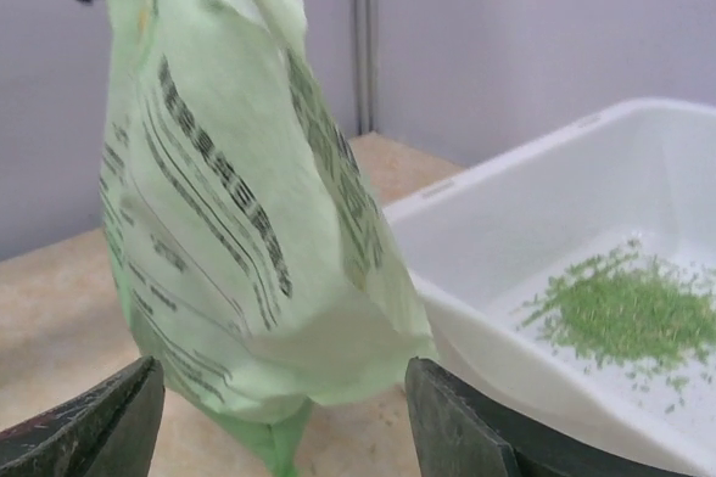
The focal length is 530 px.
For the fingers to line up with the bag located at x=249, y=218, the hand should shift 0.6 inches left.
